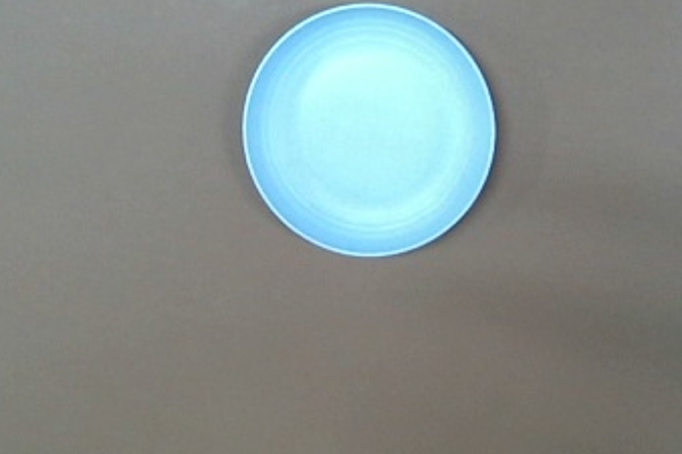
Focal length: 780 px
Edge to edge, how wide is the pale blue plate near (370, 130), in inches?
Looks like 8.0 inches.
